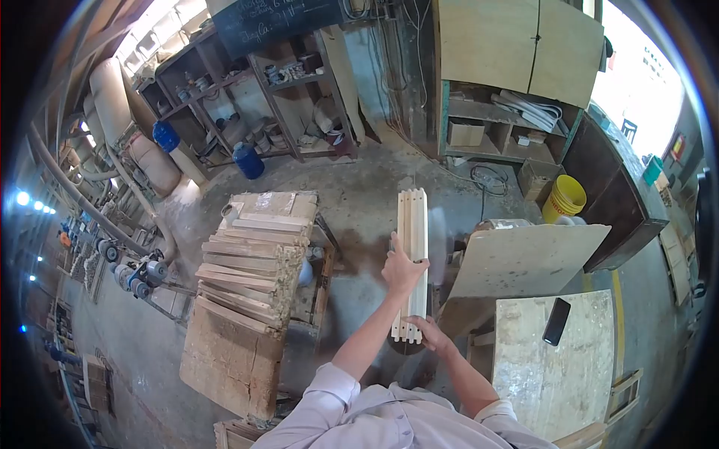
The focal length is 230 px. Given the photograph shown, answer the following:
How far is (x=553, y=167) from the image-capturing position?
155.5 cm

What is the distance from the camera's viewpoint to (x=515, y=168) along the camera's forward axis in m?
1.81

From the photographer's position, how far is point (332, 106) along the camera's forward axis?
6.273ft

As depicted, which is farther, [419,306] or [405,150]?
[405,150]

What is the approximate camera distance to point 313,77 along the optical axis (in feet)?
5.31

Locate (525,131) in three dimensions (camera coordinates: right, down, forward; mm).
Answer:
(1585, -940, 1690)

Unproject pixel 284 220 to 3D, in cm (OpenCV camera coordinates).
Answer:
(-35.8, -3.6, 101.4)

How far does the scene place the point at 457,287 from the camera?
778 millimetres

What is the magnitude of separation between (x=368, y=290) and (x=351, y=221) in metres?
0.59

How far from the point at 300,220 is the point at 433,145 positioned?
5.354 feet

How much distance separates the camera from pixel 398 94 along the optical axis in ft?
6.51

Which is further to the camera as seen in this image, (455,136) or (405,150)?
(405,150)

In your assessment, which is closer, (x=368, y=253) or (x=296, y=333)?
(x=296, y=333)

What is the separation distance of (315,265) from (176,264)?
6.039ft

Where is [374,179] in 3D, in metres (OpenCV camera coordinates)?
(0.109, -0.438, 2.041)

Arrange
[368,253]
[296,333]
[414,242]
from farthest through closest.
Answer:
[368,253]
[296,333]
[414,242]

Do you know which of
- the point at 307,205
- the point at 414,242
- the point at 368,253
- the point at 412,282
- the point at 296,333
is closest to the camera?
the point at 412,282

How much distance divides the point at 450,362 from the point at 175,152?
3.34 m

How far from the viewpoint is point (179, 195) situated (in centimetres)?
258.2

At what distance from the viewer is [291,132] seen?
1.99 meters

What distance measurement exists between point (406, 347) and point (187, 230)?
2653 millimetres

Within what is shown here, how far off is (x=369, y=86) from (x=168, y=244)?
2627mm

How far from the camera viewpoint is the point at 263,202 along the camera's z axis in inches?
44.50
